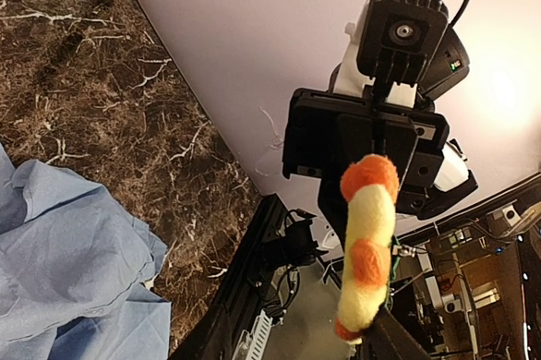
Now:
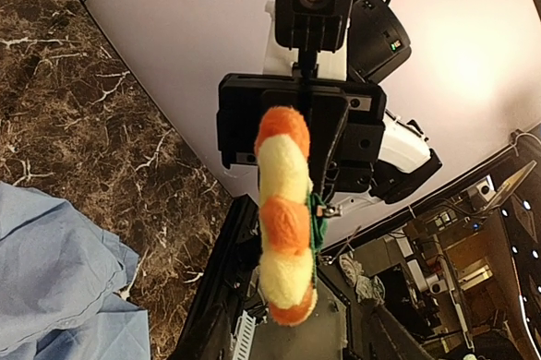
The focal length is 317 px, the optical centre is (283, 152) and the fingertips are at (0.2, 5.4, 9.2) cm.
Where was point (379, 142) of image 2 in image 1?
[436, 171]
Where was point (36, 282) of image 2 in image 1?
[66, 268]
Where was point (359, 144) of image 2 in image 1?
[418, 171]
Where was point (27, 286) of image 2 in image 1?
[57, 271]
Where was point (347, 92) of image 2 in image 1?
[414, 121]
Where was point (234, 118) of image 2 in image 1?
[303, 135]
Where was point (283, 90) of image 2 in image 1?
[359, 116]
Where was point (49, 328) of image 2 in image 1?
[76, 316]
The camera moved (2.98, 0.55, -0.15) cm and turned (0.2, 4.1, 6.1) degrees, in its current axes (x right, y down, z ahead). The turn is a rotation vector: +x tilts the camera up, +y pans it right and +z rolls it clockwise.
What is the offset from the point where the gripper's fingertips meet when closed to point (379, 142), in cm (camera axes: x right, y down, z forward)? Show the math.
In image 1: (436, 171)
Lens distortion: too large to triangulate
Depth ≈ 19.6 cm
Right of the camera ≈ 6.2 cm
Down from the camera ≈ -0.7 cm
Offset = (right, down, depth) - fingertips = (6.2, -0.7, 19.6) - (0.2, 5.4, 9.2) = (6.0, -6.1, 10.4) cm
Between the fingers? no
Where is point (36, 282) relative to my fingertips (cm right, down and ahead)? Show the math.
In image 1: (66, 268)
Lens distortion: too large to triangulate
Depth ≈ 21.3 cm
Right of the camera ≈ -22.8 cm
Down from the camera ≈ 12.0 cm
Offset = (right, down, depth) - fingertips = (-22.8, 12.0, 21.3) - (0.2, 5.4, 9.2) = (-23.0, 6.6, 12.1) cm
Between the fingers? no
